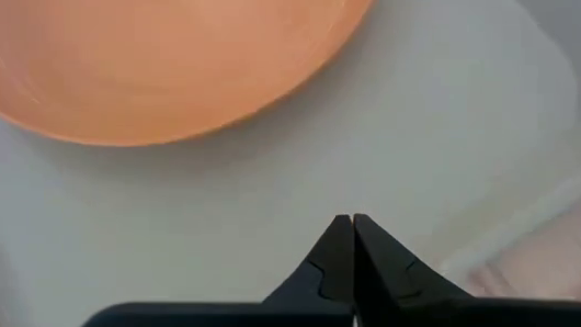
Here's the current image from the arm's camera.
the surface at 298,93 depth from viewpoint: 202 millimetres
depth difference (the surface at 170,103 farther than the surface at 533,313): 174 millimetres
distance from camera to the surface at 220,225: 187 millimetres
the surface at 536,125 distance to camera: 187 millimetres
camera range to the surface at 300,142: 194 millimetres
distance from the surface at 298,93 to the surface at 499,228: 129 millimetres
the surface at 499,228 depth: 178 millimetres
